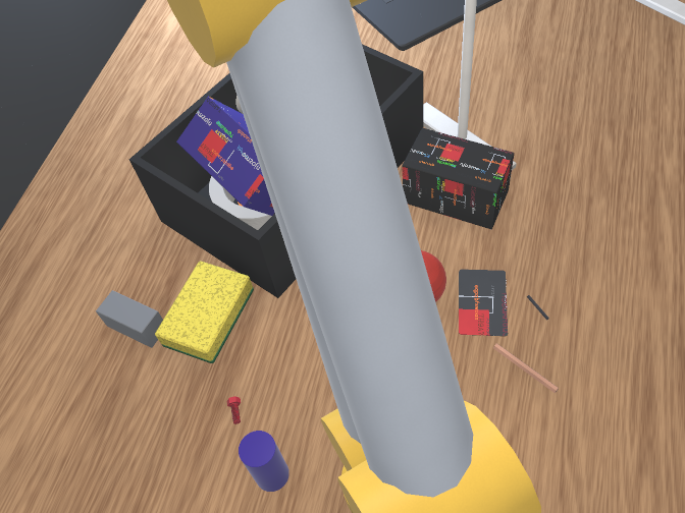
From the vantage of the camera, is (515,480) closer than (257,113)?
No

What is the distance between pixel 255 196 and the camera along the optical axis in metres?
0.778

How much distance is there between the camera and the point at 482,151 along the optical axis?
841 millimetres

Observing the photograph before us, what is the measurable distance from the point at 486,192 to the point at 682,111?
1.111ft

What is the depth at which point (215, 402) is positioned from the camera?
77.5cm

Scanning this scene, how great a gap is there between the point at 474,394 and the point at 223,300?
29.6 cm

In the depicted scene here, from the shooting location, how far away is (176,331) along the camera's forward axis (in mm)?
795

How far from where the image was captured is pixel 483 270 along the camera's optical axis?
0.834 metres

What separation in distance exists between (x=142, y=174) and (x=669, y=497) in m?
0.652

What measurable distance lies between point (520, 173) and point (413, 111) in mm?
160

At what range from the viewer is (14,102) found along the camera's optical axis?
105.2 centimetres

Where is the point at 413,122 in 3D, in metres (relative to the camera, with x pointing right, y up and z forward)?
(0.090, 0.170, 0.905)

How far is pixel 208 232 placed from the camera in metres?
0.830

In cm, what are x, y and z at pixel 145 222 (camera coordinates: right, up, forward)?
(-25.2, 4.4, 92.4)

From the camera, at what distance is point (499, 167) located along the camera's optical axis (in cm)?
82.5

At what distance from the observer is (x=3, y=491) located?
0.744 m

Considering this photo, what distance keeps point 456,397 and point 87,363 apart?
0.622 m

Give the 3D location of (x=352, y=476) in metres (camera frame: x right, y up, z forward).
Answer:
(0.004, -0.098, 0.317)

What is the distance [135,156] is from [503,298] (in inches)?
17.75
